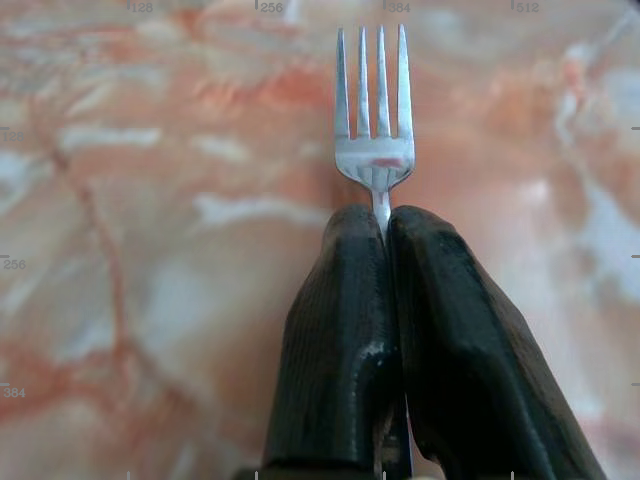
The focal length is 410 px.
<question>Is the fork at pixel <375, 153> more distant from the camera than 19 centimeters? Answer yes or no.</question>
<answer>No.</answer>
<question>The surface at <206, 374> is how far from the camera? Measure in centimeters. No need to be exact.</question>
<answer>9 centimeters.</answer>
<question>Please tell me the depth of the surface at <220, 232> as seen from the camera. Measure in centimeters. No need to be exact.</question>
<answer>12 centimeters.</answer>
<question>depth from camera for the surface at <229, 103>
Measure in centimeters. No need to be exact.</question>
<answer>15 centimeters.</answer>
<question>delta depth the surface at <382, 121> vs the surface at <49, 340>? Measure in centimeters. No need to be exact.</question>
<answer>4 centimeters.</answer>
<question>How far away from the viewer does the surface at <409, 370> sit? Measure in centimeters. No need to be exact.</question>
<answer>6 centimeters.</answer>
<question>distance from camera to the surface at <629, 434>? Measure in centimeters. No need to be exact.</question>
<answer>8 centimeters.</answer>
